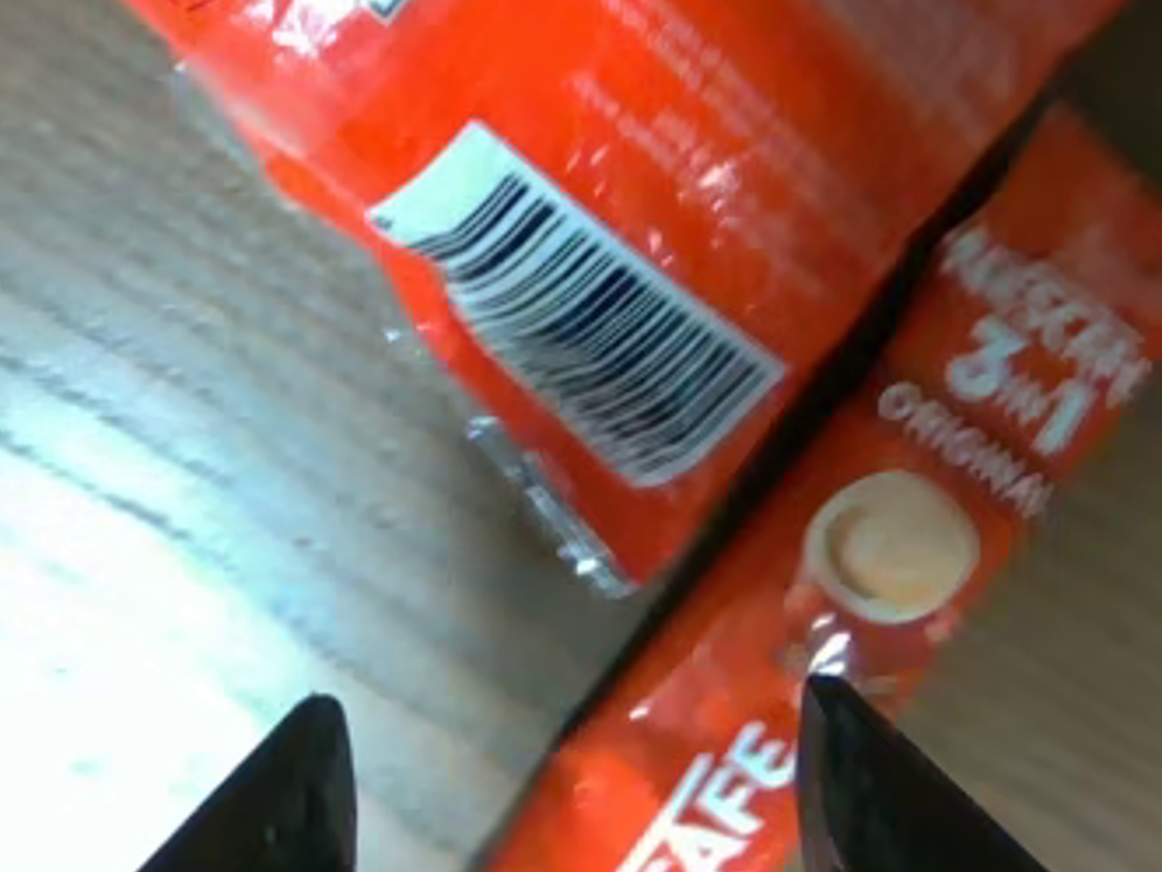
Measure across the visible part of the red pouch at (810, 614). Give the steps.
Actual span: about 2.7 cm
Endpoints: (724, 548), (908, 689)
Apparent span = sqrt((908 - 724)^2 + (689 - 548)^2) = 232 px
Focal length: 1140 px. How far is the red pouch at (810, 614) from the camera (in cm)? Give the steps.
Distance = focal length * actual span / apparent span = 1140 * 2.7 / 232 = 13.3 cm
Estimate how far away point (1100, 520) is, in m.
0.143
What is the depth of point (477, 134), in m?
0.091
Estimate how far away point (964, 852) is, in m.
0.065
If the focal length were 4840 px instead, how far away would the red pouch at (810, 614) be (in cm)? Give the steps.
Distance = focal length * actual span / apparent span = 4840 * 2.7 / 232 = 56.3 cm
